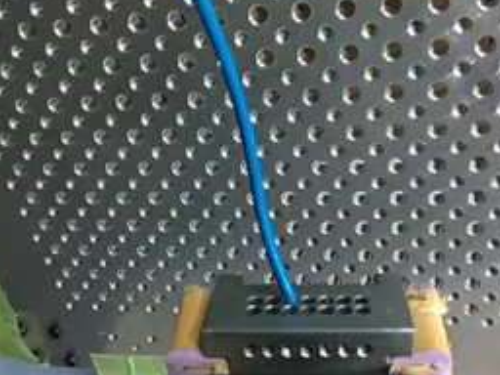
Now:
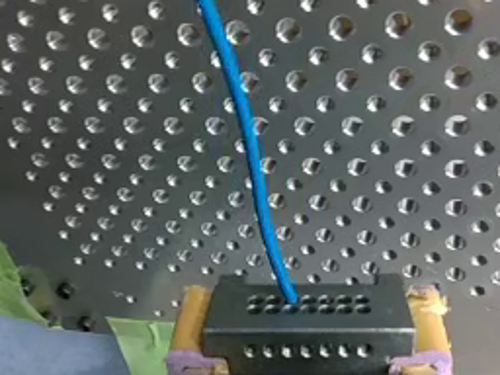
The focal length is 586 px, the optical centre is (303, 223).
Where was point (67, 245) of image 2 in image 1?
[61, 291]
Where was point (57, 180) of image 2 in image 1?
[57, 239]
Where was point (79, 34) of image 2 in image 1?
[84, 131]
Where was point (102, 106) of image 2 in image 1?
[99, 182]
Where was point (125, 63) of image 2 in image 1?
[119, 152]
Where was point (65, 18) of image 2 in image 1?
[74, 120]
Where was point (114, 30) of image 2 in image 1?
[112, 129]
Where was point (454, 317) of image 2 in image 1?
hidden
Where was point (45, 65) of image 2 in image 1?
[55, 153]
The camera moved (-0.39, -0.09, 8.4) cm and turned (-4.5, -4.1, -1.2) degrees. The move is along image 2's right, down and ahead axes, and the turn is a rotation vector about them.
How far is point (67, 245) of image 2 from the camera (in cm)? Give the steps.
In image 1: (61, 291)
Lens distortion: small
Without the rotation = (61, 291) rotated by (4.5, 4.1, 1.2) degrees = (109, 239)
Disparity in x = 109 - 67 = 42 px
Pixels from centre = 109 - 303 = -194 px
Depth = (focal length * move right - pixels from centre * move ahead) / disparity = (586 * (-0.39) - (-194) * 8.4) / 42 = (-228.54 - (-1629.6)) / 42 = 1401.06 / 42 = 33.4 cm
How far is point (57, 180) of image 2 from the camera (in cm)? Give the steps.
In image 1: (57, 239)
Lens distortion: small
Without the rotation = (57, 239) rotated by (4.5, 4.1, 1.2) degrees = (105, 189)
Disparity in x = 105 - 57 = 48 px
Pixels from centre = 105 - 303 = -198 px
Depth = (focal length * move right - pixels from centre * move ahead) / disparity = (586 * (-0.39) - (-198) * 8.4) / 48 = (-228.54 - (-1663.2)) / 48 = 1434.66 / 48 = 29.9 cm
